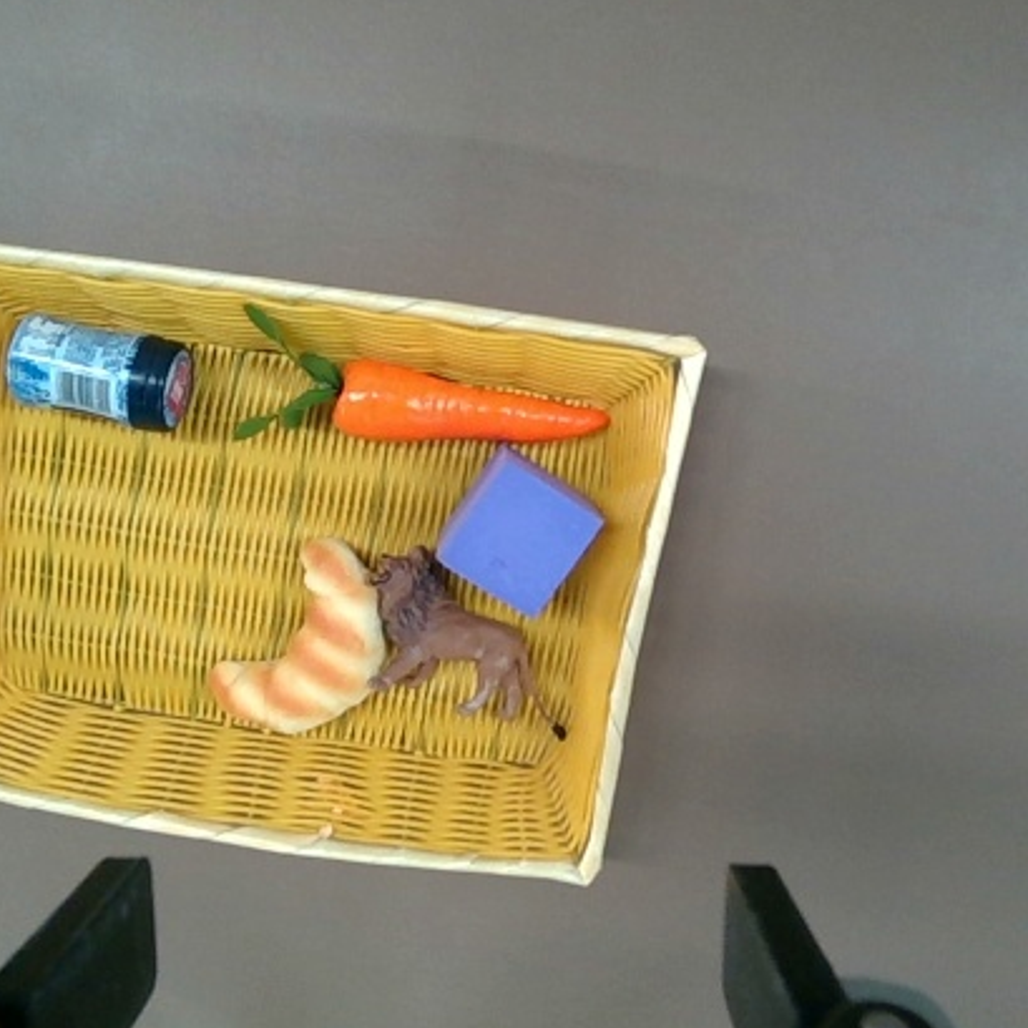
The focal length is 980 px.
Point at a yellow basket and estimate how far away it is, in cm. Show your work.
Pixel: (81, 559)
Opposite edges: (224, 840), (300, 287)
Size in the image = sqrt((300 - 224)**2 + (840 - 287)**2) = 558 px
True size ~ 28.5 cm
Distance = focal length * true size / size in the image = 980 * 28.5 / 558 = 50.1 cm
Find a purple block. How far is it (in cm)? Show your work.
Pixel: (521, 526)
Opposite edges: (463, 497), (572, 570)
Size in the image = sqrt((572 - 463)**2 + (570 - 497)**2) = 131 px
True size ~ 6.6 cm
Distance = focal length * true size / size in the image = 980 * 6.6 / 131 = 49.4 cm
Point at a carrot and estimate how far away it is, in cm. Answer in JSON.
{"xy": [383, 400], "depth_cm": 50.1}
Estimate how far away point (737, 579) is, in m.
0.56
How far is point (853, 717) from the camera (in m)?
0.57
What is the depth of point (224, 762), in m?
0.55
